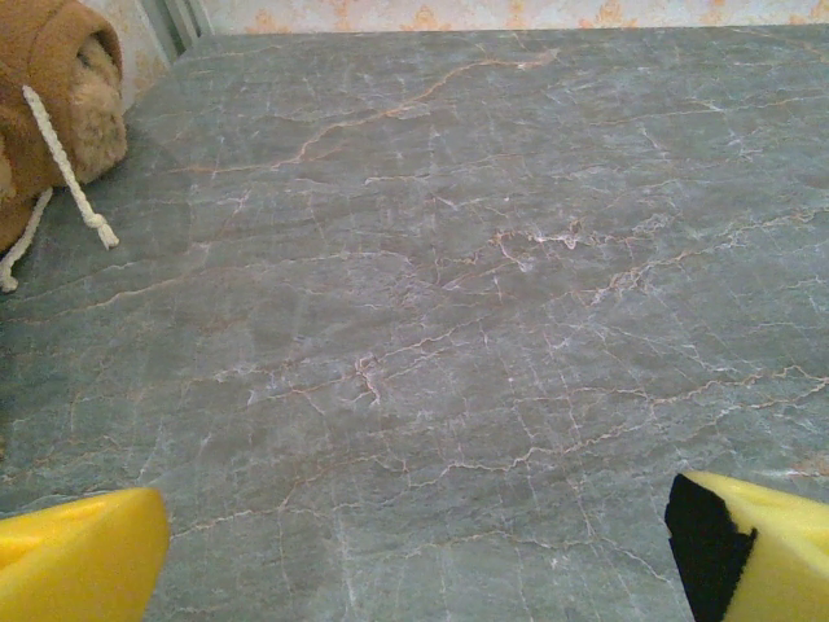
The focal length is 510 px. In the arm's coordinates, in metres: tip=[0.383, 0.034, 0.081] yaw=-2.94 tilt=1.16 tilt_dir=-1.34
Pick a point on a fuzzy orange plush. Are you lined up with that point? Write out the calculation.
Fuzzy orange plush: pixel (52, 78)
Spot straight below the gripper: (433, 587)
Error right in the picture ~ -0.175 m
Error up in the picture ~ 0.208 m
Picture right, in the arm's axes = (cos(yaw), sin(yaw)) = (cos(-2.94), sin(-2.94)) = (-0.980, -0.200)
Picture up, in the arm's axes = (-sin(yaw), cos(yaw)) = (0.200, -0.980)
Move = error right * picture right + error up * picture up = -0.175 * (-0.980, -0.200) + 0.208 * (0.200, -0.980) = (0.213, -0.169) m
Goal = tip + move = (0.383, 0.034) + (0.213, -0.169) = (0.596, -0.135) m
Length of the move = sqrt(0.213**2 + (-0.169)**2) = 0.272 m
Lined up (within 0.02 m)? 0.272 >= 0.02, so no
